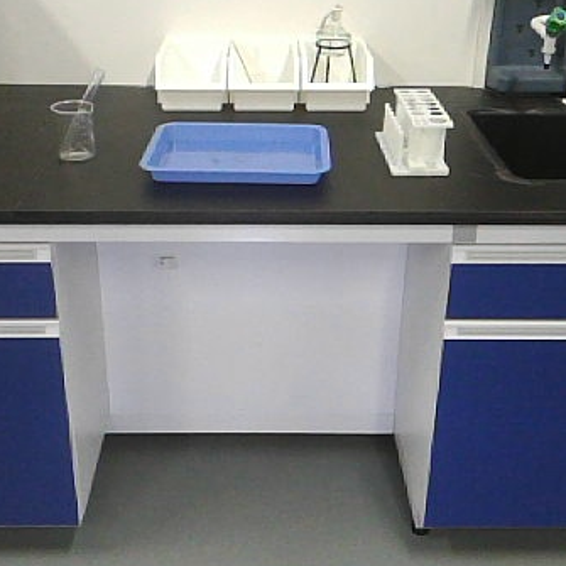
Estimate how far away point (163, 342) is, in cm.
185.9
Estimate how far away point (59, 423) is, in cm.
152.8
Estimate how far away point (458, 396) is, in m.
1.49
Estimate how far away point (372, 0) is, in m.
1.90
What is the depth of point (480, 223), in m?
1.33
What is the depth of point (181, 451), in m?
1.98
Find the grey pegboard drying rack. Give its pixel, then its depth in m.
(533, 46), 1.888 m
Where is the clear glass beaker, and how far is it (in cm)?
(75, 115), 149.0 cm
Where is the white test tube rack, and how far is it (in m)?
(413, 139), 1.461 m
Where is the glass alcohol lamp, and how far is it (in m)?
(333, 39), 1.888 m
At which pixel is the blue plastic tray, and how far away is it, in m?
(249, 147), 1.600 m
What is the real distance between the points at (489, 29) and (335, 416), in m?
0.96
